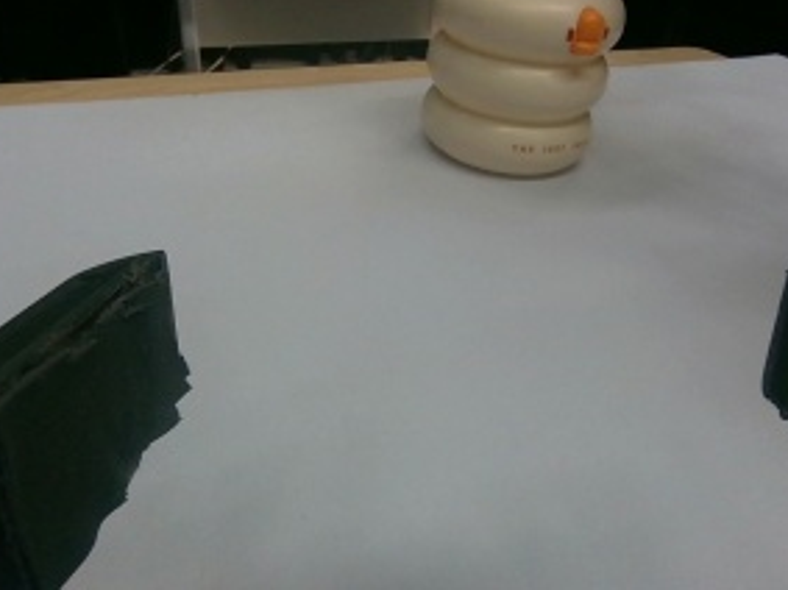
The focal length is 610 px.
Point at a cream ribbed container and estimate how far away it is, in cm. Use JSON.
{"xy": [524, 40], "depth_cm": 29.6}
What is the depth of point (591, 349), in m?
0.233
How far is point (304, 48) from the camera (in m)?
1.849
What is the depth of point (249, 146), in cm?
34.6
